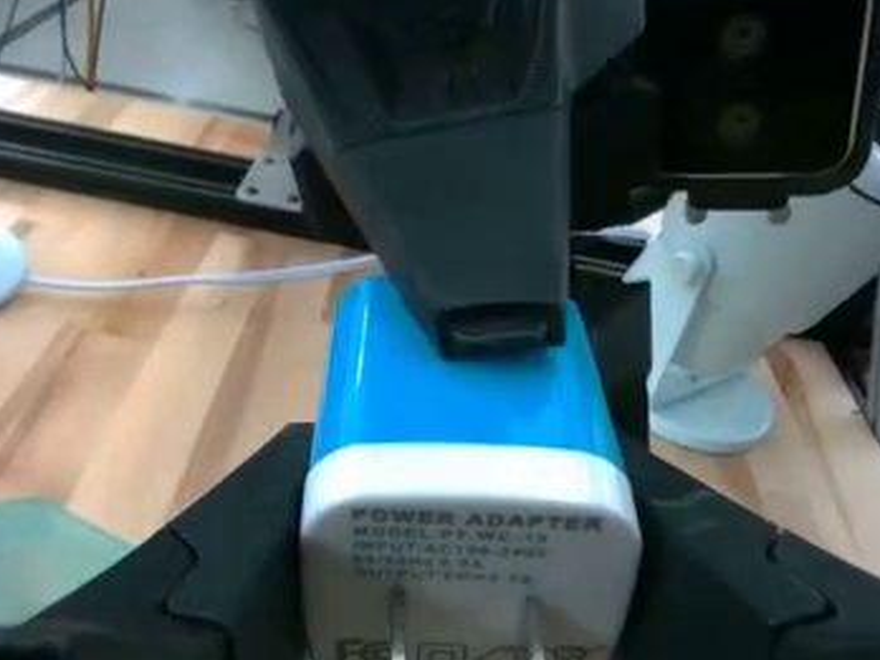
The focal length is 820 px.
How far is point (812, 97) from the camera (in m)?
0.160
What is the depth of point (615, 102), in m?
0.164
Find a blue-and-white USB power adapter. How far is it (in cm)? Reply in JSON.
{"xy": [469, 499], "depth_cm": 7.1}
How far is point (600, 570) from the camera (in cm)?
7.4
